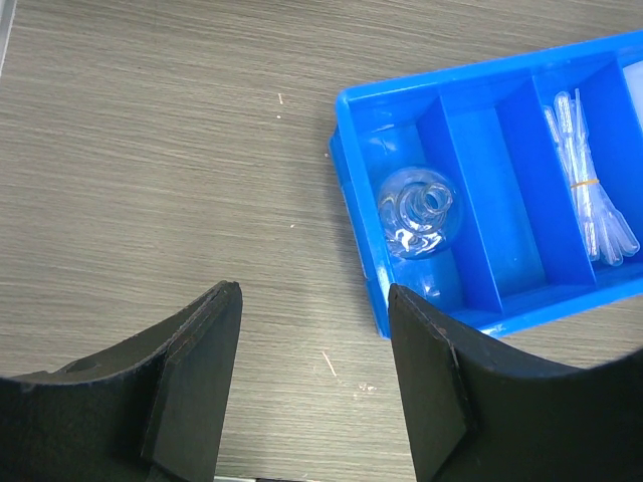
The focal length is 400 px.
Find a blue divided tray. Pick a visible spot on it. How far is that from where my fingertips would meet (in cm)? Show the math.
Where the fingertips would meet: at (313, 291), depth ≈ 14.9 cm
Blue divided tray: at (516, 271), depth ≈ 36.7 cm
Ahead = object depth - fingertip depth = 36.7 - 14.9 = 21.8 cm
Right of the fingertips ≈ 18.5 cm
Down from the fingertips ≈ 0.8 cm
Distance = sqrt(ahead^2 + right^2 + down^2) = sqrt(21.8^2 + 18.5^2 + 0.8^2) = 28.6 cm
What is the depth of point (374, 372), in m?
0.35
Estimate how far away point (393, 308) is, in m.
0.14
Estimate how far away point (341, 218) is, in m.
0.36
